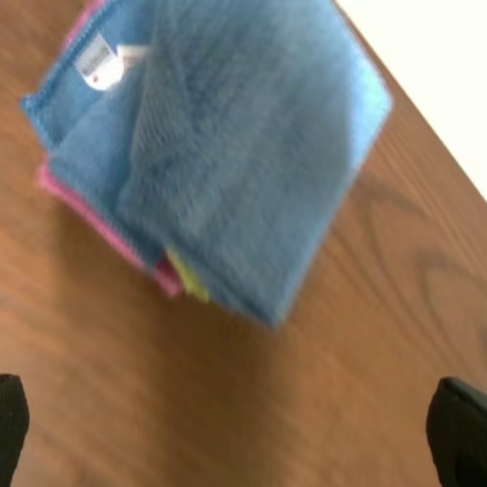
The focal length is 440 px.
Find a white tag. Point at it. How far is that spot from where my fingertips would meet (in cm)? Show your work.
Where the fingertips would meet: at (219, 399), depth ≈ 9.5 cm
White tag: at (99, 62), depth ≈ 16.7 cm
Ahead = object depth − fingertip depth = 16.7 − 9.5 = 7.2 cm
Right of the fingertips ≈ -4.7 cm
Down from the fingertips ≈ -10.3 cm
Straight-line distance = √(ahead² + right² + down²) = √(7.2² + (-4.7)² + (-10.3)²) = 13.4 cm
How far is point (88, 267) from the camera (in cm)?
23.5
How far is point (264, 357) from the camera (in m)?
0.29
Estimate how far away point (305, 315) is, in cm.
30.5
